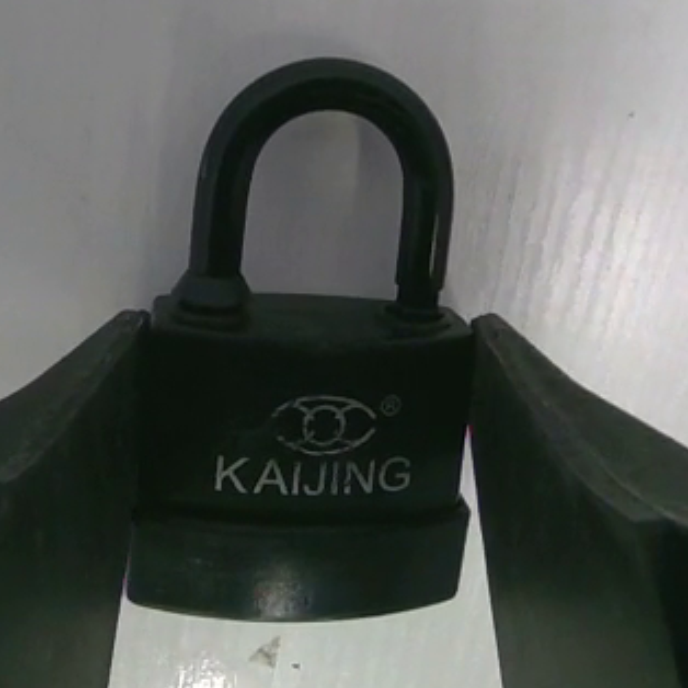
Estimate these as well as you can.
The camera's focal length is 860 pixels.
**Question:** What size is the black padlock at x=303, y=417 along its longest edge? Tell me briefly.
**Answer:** close to 88 mm

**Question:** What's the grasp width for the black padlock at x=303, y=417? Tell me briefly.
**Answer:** Probably around 50 mm.

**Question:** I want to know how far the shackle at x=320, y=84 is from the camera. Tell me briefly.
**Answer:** The depth is 130 mm.

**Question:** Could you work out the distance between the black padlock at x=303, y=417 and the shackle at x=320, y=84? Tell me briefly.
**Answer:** My estimate is 51 mm.

